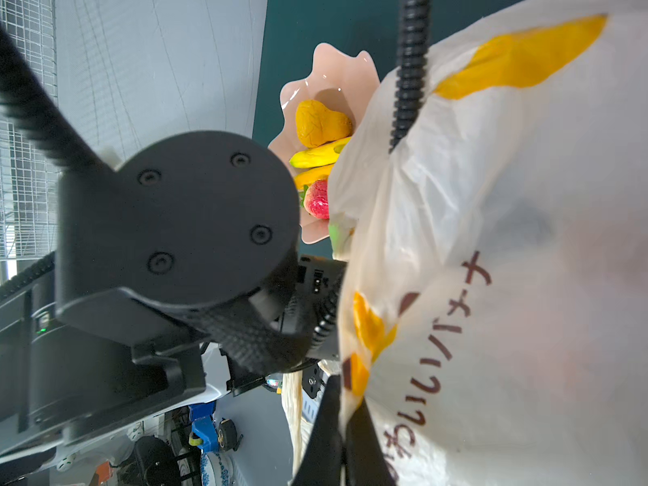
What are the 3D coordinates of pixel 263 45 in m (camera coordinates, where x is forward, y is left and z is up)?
(0.613, 0.136, 0.414)

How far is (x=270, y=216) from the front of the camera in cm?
8.7

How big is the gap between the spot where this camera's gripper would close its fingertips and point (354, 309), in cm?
3.0

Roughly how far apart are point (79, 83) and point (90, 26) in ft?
0.297

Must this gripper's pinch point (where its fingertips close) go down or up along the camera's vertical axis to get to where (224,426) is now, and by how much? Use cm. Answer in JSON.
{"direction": "down", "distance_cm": 43.1}

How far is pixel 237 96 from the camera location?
0.652m

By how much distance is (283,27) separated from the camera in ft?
1.814

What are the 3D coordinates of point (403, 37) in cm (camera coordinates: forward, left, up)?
(7.1, -2.1, 5.1)

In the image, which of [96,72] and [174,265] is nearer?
[174,265]

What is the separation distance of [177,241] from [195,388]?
77mm

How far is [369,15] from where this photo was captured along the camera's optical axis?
394 millimetres

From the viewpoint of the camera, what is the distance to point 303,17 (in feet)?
1.658

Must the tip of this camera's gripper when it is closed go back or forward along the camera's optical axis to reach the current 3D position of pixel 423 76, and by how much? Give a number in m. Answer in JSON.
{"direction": "back", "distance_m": 0.021}

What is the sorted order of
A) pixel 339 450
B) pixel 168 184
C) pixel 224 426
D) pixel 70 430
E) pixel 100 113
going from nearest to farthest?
pixel 339 450, pixel 168 184, pixel 70 430, pixel 100 113, pixel 224 426

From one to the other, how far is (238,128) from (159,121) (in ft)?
0.550

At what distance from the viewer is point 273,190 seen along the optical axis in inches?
3.51

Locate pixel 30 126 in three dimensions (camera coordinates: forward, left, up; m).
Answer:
(0.070, 0.074, 0.027)

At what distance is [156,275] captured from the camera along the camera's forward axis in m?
0.079

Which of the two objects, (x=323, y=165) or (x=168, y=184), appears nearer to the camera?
(x=168, y=184)

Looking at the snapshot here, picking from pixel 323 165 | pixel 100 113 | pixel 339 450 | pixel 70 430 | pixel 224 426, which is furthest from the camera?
pixel 224 426

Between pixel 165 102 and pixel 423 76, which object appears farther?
pixel 165 102

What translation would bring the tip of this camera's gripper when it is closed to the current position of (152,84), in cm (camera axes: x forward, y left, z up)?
(45.7, 35.1, 34.6)

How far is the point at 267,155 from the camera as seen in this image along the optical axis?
0.300 ft

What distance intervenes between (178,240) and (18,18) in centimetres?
64.8

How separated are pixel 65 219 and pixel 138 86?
0.615 m

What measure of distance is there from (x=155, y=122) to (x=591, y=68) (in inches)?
27.20

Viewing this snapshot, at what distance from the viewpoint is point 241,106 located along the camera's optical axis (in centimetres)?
66.5
